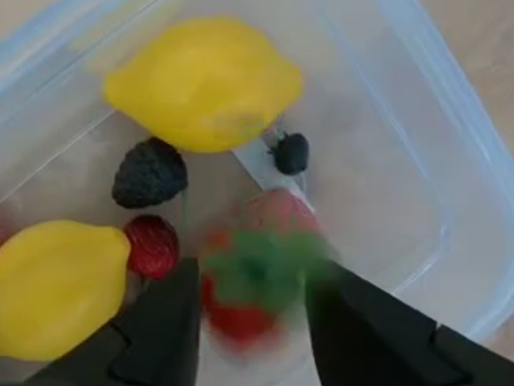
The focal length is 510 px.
[request] Suppose a hand passes sideways just in front of the lens, blocking the tupperware later than the yellow lemon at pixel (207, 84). From which side, left or right, did it enter?
[reply] Left
[request] Which side of the yellow lemon, left or right from the camera's view, is farther from the tupperware for a hand to reach in?
[reply] Left
[request] Reading the image from its top edge downward, does the yellow lemon come before the dark berry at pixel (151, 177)?
[reply] Yes
